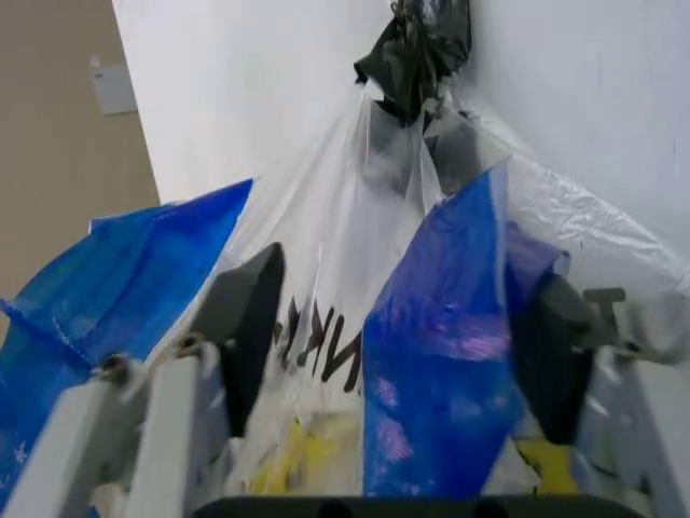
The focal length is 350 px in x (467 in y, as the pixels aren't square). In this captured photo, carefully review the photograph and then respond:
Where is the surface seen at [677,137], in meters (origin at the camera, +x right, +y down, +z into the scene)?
(0.162, -0.045, 0.166)

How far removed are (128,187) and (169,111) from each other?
4.868ft

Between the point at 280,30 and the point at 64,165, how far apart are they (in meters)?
1.924

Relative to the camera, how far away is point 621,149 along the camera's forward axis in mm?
182

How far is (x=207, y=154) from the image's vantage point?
590 mm

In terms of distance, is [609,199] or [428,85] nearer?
[609,199]

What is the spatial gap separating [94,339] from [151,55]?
2.354ft

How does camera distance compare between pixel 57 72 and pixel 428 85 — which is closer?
pixel 428 85

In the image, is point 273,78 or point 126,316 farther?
point 273,78

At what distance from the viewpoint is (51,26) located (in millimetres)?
1792

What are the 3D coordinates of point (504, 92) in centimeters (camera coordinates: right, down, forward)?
(10.4, -8.1, 22.1)

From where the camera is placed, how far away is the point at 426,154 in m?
0.240

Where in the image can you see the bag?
(437, 324)

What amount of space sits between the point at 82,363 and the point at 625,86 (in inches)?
10.63

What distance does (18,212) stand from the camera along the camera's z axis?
1643 mm

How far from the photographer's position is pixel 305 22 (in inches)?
13.88

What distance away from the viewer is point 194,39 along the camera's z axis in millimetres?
545

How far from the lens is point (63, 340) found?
0.444 feet
